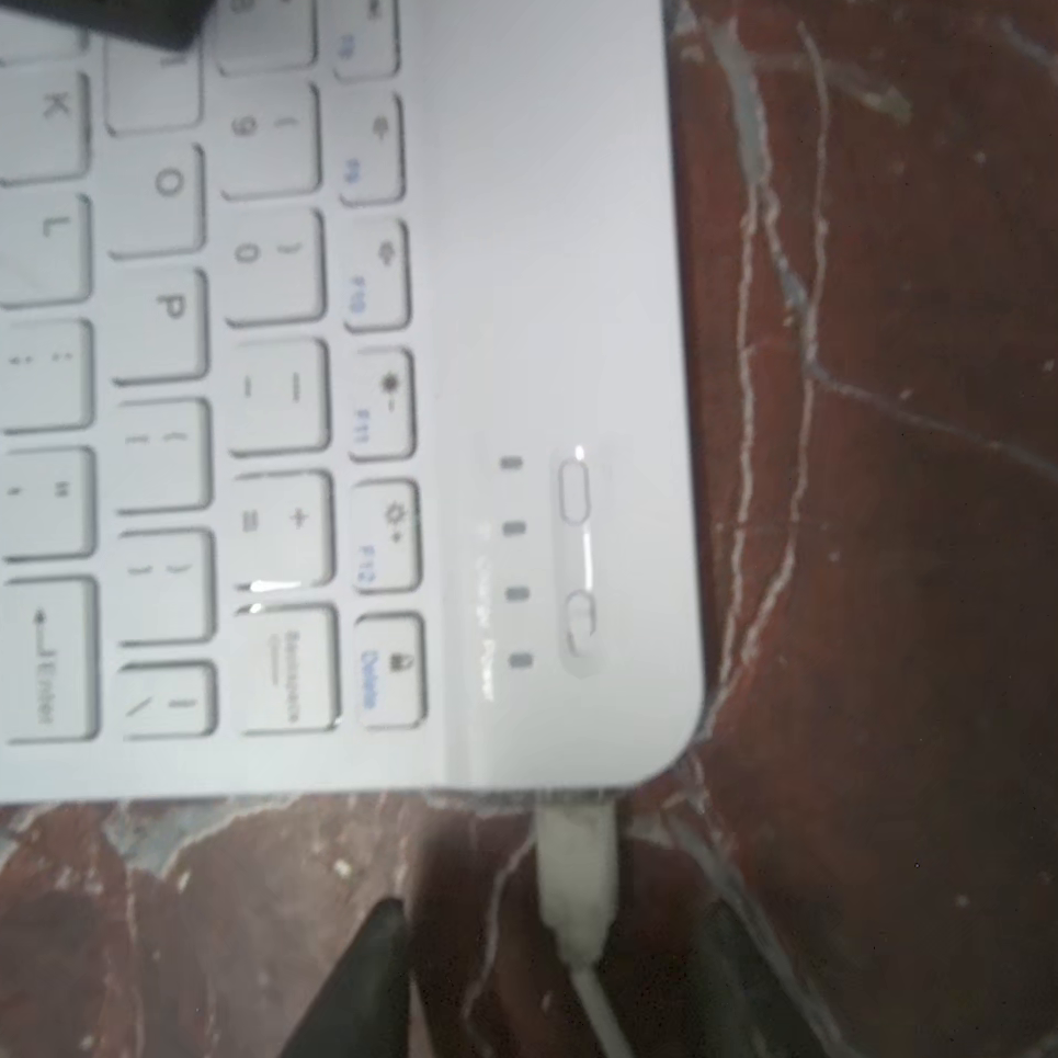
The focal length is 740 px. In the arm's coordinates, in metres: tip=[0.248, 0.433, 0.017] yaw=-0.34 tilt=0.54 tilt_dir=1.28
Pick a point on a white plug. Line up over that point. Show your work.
White plug: at (577, 856)
Spot straight below the gripper: (550, 927)
Error right in the image ≈ 0.003 m
Error up in the image ≈ 0.009 m
Image right, in the arm's axes = (cos(yaw), sin(yaw)) = (cos(-0.34), sin(-0.34)) = (0.943, -0.333)
Image up, in the arm's axes = (-sin(yaw), cos(yaw)) = (0.333, 0.943)
Move = error right × image right + error up × image up = 0.003 × (0.943, -0.333) + 0.009 × (0.333, 0.943) = (0.006, 0.007) m
Target = tip + move = (0.248, 0.433) + (0.006, 0.007) = (0.254, 0.440) m
Distance to move = √(0.006² + 0.007²) = 0.009 m
Already lined up (within 0.02 m)? 0.009 < 0.02, so yes
